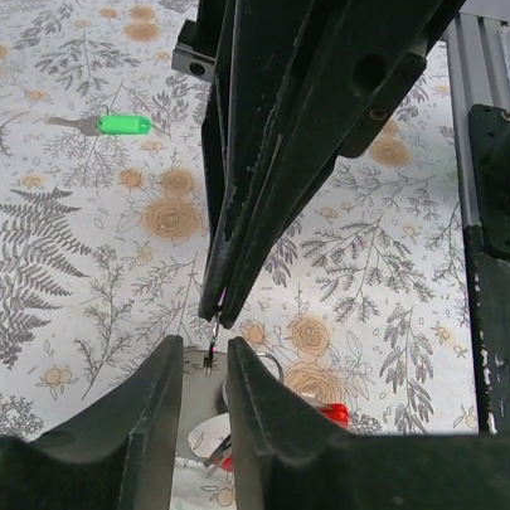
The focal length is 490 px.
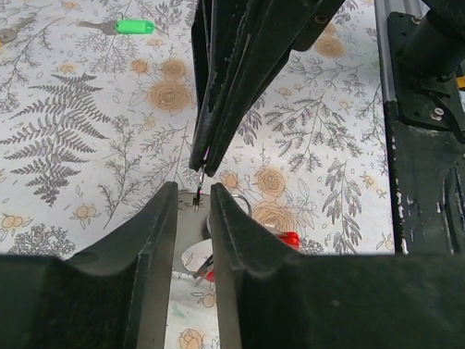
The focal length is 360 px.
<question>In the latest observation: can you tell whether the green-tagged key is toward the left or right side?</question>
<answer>left</answer>
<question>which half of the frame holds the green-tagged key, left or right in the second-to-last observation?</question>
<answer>left</answer>
